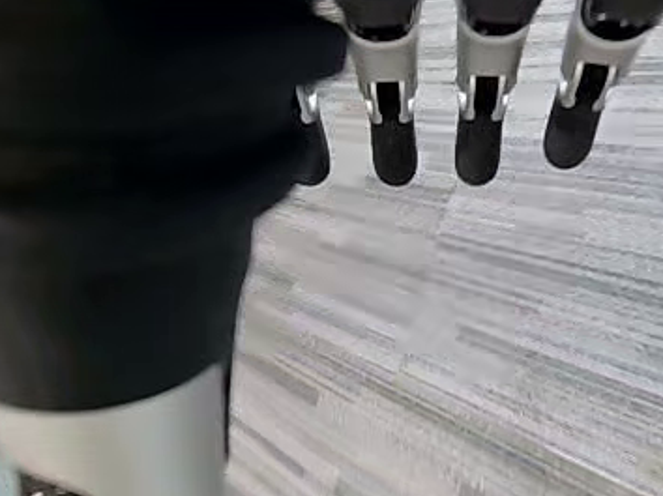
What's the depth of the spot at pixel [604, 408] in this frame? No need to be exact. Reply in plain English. The depth of the spot at pixel [604, 408] is 59 centimetres.
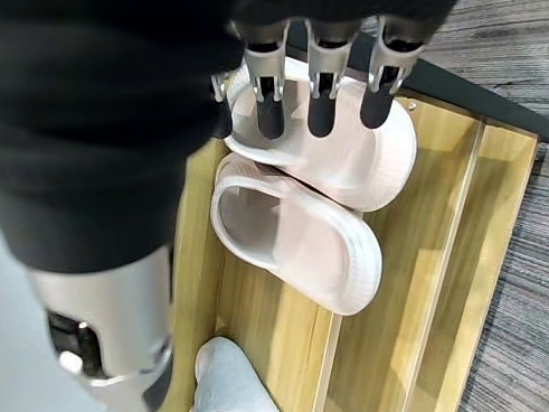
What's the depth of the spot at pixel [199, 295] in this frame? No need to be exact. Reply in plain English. The depth of the spot at pixel [199, 295] is 45 centimetres.
